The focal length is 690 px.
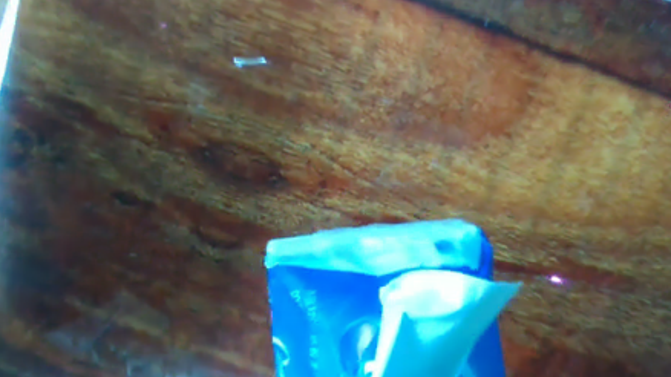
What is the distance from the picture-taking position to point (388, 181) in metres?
0.516

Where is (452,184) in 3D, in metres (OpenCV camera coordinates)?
(0.087, -0.003, 0.512)

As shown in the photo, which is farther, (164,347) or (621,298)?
(164,347)

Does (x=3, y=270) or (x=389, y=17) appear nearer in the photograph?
(x=389, y=17)

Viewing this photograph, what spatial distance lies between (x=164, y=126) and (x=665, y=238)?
38.2cm

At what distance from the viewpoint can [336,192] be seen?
1.708 feet

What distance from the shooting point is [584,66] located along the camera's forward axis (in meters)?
0.497

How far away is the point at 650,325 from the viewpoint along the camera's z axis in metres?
0.504

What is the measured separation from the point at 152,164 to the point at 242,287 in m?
0.115

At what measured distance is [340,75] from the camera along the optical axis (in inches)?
20.25

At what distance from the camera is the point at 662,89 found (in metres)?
0.492

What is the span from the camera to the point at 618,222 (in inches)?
19.74

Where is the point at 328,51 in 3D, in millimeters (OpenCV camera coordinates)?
(-5, -101, 514)

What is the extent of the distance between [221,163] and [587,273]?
0.941ft

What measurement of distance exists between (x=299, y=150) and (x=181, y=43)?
0.117 meters

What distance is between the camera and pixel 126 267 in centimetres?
54.1

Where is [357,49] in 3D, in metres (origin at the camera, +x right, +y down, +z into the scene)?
(0.017, -0.102, 0.512)

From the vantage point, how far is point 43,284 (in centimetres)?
54.8

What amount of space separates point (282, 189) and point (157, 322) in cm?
14.3

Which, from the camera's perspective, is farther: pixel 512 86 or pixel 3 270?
pixel 3 270

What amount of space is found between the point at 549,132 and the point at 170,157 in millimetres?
282
